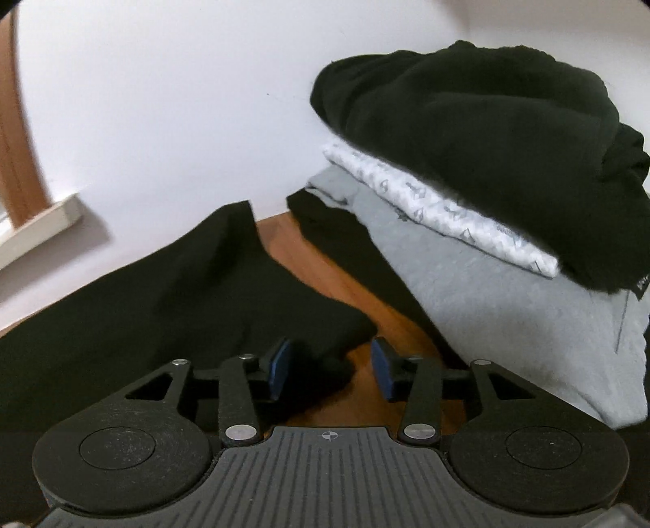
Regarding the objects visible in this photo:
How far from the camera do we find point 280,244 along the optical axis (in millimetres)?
270

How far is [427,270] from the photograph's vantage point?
0.535 ft

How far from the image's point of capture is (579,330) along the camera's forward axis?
9.2 centimetres

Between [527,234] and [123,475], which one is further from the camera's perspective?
[527,234]

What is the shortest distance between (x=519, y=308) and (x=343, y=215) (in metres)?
0.169

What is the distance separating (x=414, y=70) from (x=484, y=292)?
0.172m

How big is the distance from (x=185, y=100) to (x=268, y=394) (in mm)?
283

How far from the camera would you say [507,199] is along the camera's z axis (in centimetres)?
12.6

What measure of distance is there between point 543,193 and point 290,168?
0.831 feet

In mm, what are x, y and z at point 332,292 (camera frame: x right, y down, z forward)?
(0, 14, 205)

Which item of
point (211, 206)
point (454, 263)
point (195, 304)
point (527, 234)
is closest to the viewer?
point (527, 234)

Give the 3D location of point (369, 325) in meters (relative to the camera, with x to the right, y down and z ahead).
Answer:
(0.020, 0.029, 0.161)

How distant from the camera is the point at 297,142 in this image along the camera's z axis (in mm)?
294

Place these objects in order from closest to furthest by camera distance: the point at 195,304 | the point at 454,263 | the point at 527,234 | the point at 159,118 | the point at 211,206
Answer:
the point at 527,234 → the point at 454,263 → the point at 195,304 → the point at 159,118 → the point at 211,206

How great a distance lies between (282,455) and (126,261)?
1.073 feet

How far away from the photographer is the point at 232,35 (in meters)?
0.220

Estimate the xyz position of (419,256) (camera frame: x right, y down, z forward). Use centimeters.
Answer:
(5.1, -0.9, 17.2)

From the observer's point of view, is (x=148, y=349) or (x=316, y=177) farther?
(x=316, y=177)

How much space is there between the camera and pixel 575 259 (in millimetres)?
100

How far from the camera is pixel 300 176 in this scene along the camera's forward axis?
31.2 cm

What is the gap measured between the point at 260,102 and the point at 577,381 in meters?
0.324

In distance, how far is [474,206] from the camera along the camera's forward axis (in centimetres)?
15.5

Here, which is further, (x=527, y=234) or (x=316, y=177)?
(x=316, y=177)
